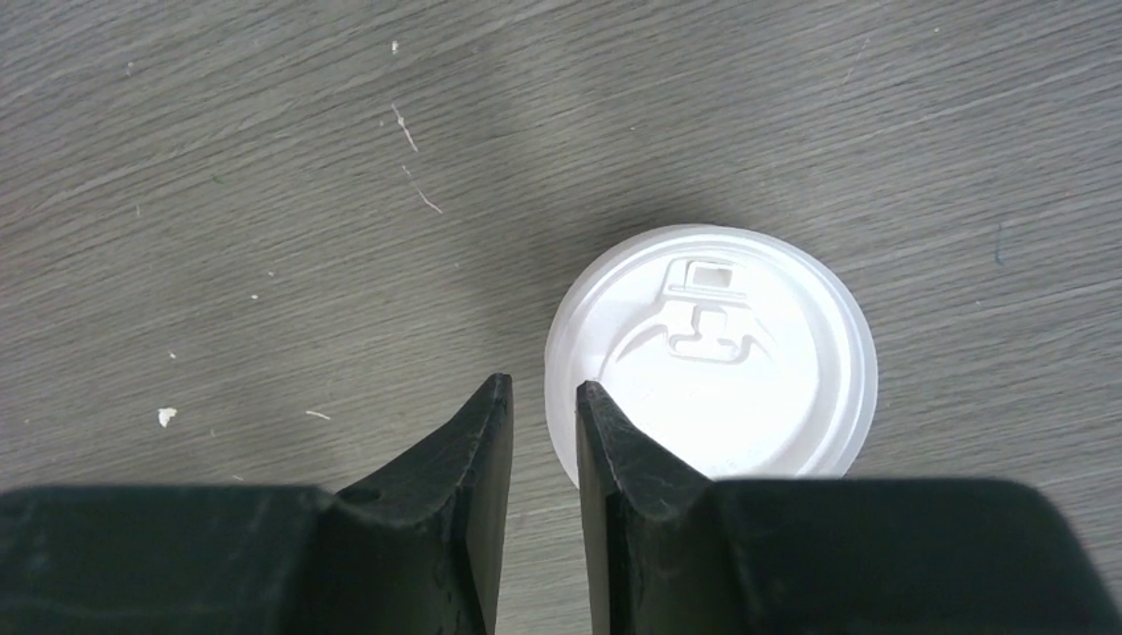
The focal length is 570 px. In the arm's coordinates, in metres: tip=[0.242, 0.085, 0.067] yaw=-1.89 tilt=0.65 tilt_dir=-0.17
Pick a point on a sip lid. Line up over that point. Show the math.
Sip lid: pixel (711, 323)
Spot straight below the gripper: (554, 362)
Error right in the image ≈ 0.046 m
Error up in the image ≈ 0.013 m
Image right, in the arm's axes = (cos(yaw), sin(yaw)) = (cos(-1.89), sin(-1.89)) = (-0.314, -0.949)
Image up, in the arm's axes = (-sin(yaw), cos(yaw)) = (0.949, -0.314)
Move = error right × image right + error up × image up = 0.046 × (-0.314, -0.949) + 0.013 × (0.949, -0.314) = (-0.002, -0.048) m
Target = tip + move = (0.242, 0.085) + (-0.002, -0.048) = (0.240, 0.037) m
Distance to move = √((-0.002)² + (-0.048)²) = 0.048 m
Lined up before moving (within 0.02 m)? 0.048 ≥ 0.02, so no
